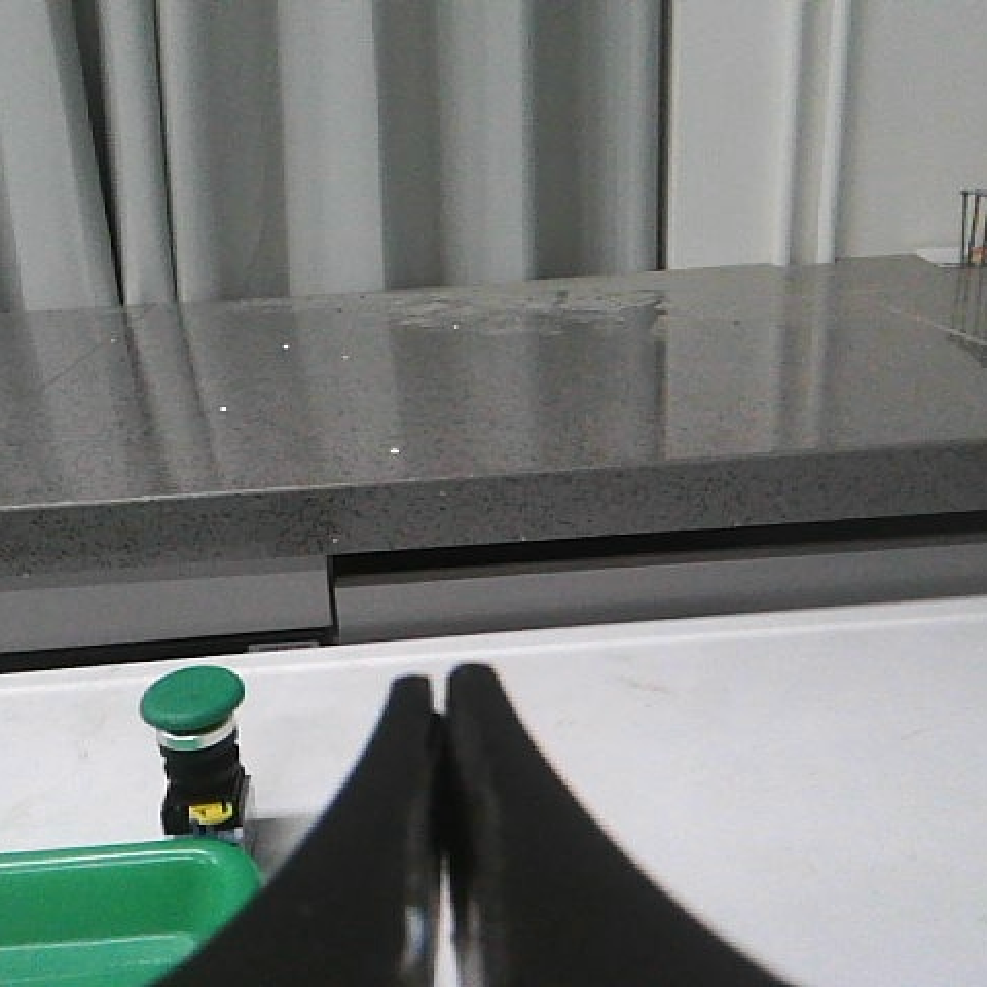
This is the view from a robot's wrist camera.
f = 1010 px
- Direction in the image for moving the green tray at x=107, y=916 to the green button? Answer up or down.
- Up.
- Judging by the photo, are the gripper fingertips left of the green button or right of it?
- Right.
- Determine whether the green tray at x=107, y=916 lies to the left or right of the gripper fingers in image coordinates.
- Left.
